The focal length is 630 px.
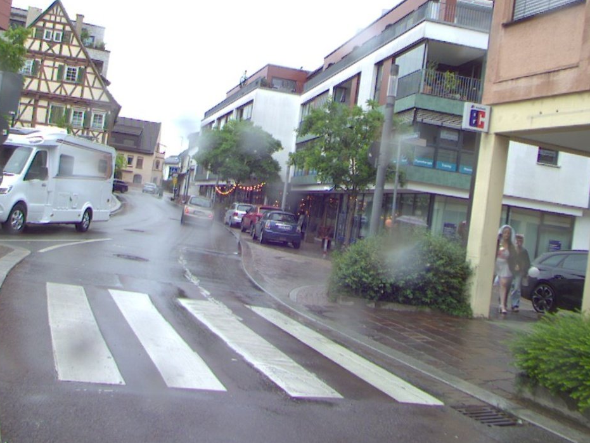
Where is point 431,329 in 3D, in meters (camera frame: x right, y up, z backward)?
(2.04, -1.56, -9.89)

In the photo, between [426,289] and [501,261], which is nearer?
[426,289]

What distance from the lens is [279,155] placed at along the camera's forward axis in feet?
152

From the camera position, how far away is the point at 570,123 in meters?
9.57

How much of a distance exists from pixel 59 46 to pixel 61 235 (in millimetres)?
31070

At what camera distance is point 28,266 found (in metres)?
9.73

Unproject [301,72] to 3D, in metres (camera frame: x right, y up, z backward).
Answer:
(0.51, 11.98, -51.87)

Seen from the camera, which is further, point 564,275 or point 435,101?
point 435,101

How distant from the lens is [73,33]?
42994 millimetres

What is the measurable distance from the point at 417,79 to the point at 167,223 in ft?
42.5

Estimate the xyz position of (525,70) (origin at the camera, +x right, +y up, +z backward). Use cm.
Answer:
(369, 236, -1050)

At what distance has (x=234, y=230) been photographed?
35.4 meters

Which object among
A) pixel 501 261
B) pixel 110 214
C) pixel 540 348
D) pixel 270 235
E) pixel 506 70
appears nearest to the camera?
pixel 540 348

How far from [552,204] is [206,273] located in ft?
66.6

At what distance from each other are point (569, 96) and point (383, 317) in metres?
4.30

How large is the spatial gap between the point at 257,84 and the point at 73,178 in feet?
103

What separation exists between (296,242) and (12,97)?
1677 cm

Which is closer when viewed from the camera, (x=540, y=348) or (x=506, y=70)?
(x=540, y=348)

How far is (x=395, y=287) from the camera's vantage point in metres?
11.0

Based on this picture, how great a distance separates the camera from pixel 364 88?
33.0m

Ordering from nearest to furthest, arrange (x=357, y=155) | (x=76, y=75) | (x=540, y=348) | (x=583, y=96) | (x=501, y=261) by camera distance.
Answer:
(x=540, y=348)
(x=583, y=96)
(x=501, y=261)
(x=357, y=155)
(x=76, y=75)

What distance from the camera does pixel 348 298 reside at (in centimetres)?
1094

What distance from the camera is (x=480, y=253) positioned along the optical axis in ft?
36.2
